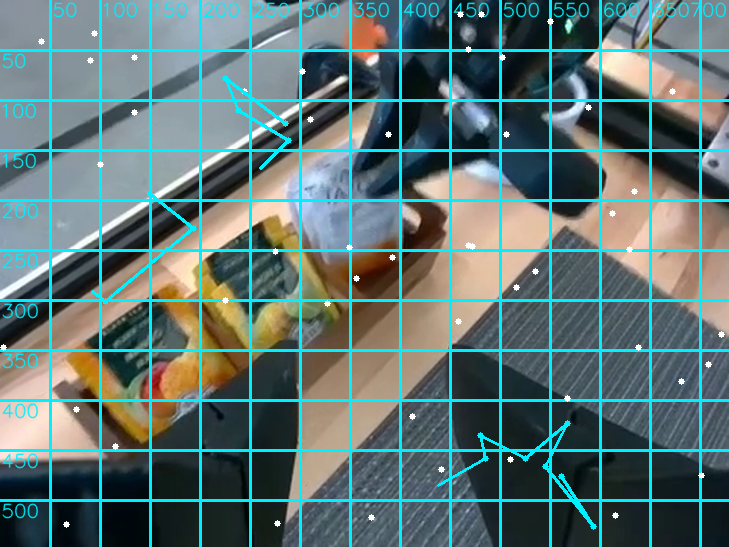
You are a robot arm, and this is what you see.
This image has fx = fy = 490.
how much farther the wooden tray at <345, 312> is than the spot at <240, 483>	238 mm
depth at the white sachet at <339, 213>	323 mm
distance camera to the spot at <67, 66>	1816 mm
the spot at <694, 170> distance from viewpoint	468 mm
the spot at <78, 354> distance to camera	240 mm
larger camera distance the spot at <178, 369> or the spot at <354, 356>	the spot at <354, 356>
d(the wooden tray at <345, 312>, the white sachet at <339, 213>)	68 mm
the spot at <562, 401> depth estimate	79 mm
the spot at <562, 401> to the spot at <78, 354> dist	239 mm
